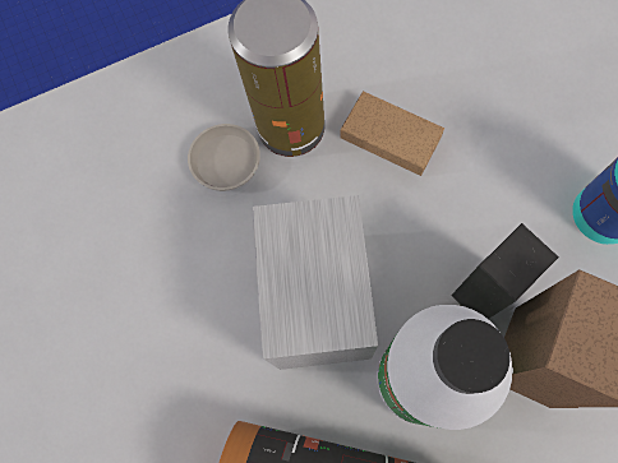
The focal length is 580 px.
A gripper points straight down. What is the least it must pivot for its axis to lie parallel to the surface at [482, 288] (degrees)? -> 0°.
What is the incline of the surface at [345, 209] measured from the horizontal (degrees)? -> 0°.
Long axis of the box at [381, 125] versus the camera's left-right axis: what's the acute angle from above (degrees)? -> 29°.
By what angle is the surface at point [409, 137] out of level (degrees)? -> 0°.
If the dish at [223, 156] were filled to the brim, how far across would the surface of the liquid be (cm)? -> 5 cm.
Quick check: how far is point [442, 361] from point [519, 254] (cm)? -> 12 cm.
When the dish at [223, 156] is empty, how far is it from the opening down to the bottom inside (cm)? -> 1 cm.
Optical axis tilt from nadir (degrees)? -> 17°.
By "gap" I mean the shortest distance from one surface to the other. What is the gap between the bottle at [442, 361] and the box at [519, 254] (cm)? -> 3 cm.
